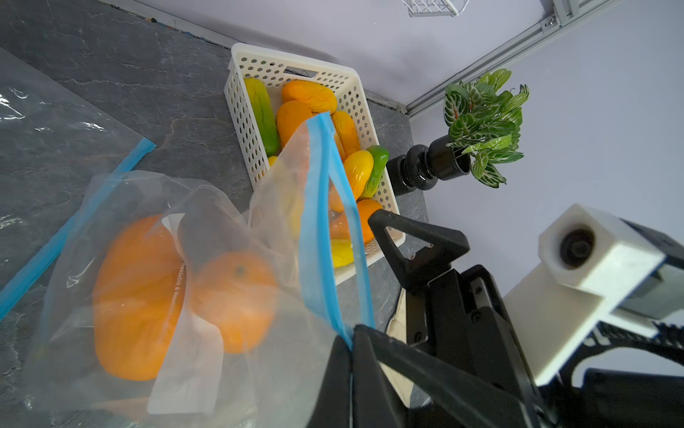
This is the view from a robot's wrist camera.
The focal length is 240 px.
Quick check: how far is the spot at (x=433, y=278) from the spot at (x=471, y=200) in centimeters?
59.3
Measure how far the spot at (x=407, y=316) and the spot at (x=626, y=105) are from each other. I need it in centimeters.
65.4
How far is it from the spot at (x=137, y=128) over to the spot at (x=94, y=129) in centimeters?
3.9
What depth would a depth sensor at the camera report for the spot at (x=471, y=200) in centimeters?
68.9
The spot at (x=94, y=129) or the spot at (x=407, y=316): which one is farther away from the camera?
spot at (x=94, y=129)
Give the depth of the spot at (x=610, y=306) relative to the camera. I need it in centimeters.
9.0
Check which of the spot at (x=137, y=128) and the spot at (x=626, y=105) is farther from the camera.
spot at (x=626, y=105)
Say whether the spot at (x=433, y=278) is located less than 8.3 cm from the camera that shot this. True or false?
false
